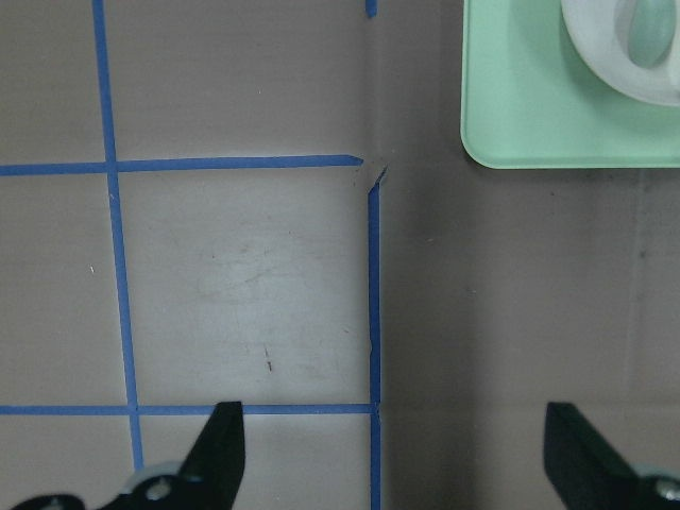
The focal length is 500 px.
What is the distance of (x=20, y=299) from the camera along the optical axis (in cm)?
48.4

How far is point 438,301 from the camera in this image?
18.51 inches

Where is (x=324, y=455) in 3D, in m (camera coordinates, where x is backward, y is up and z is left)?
(-0.500, -0.202, 0.024)

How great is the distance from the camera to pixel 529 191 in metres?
0.45

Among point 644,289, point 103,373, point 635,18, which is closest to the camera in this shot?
point 635,18

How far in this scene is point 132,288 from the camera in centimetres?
47.8

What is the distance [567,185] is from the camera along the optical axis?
0.45 metres

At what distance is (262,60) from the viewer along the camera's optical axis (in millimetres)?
440

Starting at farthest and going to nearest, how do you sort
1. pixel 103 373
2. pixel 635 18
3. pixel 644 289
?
pixel 103 373 → pixel 644 289 → pixel 635 18

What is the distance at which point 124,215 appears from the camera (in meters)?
0.47

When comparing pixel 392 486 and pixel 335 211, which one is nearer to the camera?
pixel 335 211

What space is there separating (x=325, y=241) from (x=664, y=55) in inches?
13.24

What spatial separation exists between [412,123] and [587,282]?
0.22 m

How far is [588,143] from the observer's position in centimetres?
44.1

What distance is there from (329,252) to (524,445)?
0.27 meters

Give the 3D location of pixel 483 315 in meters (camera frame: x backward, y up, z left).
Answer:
(-0.471, -0.057, -0.128)

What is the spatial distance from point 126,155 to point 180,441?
11.28 inches

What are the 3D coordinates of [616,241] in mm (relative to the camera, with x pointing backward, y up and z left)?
(-454, 12, -246)

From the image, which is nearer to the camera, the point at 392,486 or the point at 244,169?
the point at 244,169

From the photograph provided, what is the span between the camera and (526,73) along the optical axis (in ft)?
1.42

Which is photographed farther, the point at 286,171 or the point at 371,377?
the point at 371,377

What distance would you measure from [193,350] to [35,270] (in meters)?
0.17

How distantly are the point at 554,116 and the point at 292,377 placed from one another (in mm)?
343
